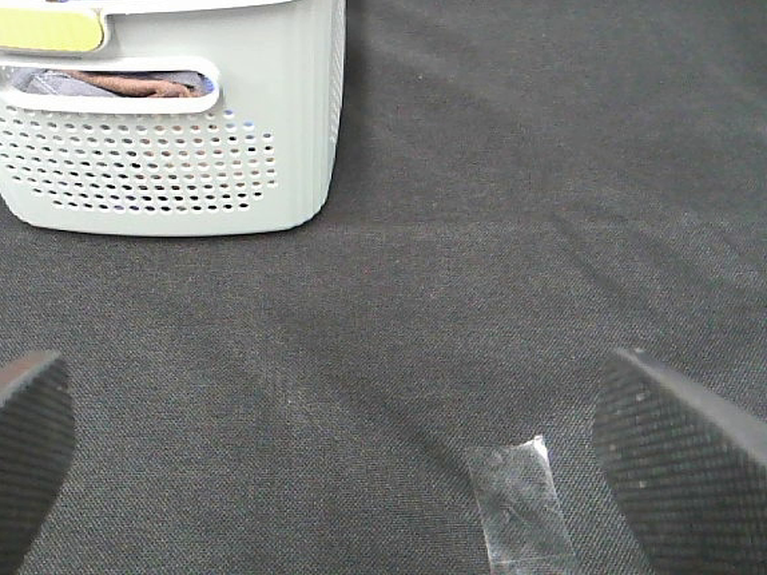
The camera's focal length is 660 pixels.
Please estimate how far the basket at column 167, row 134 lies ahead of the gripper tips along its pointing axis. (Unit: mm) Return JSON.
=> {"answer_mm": 275}
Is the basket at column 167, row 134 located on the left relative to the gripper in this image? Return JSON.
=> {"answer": true}
